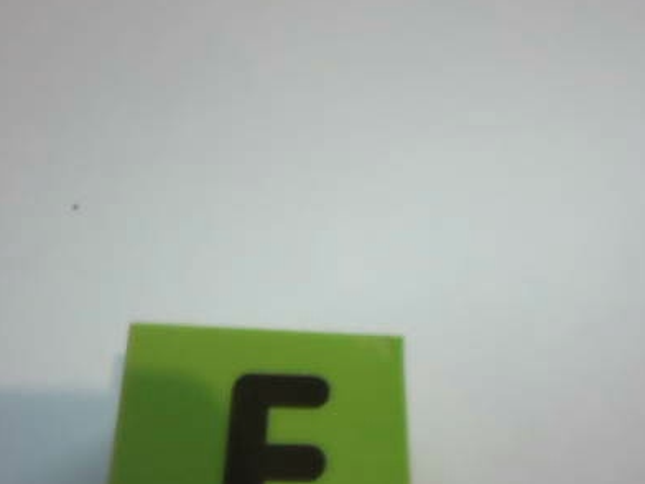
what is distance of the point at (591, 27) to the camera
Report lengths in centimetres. Around 25.9 centimetres.
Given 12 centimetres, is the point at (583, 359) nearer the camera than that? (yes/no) No
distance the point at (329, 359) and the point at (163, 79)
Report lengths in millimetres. Close to 123 millimetres.
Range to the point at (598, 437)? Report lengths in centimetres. Close to 18.6 centimetres.
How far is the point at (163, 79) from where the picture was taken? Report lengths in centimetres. The point at (163, 79) sits about 22.4 centimetres away.
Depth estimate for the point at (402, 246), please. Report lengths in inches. About 8.1 inches.
